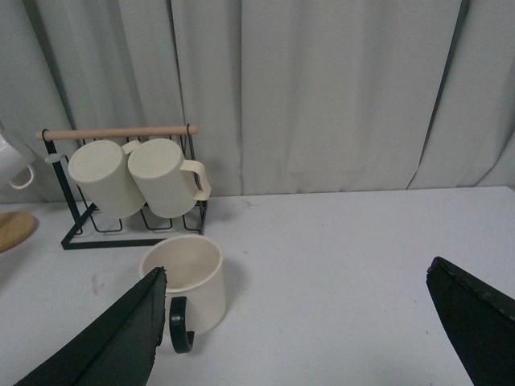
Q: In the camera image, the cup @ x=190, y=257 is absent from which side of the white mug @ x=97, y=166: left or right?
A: Left
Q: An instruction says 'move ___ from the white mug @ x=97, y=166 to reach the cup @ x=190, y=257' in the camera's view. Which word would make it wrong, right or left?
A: Left
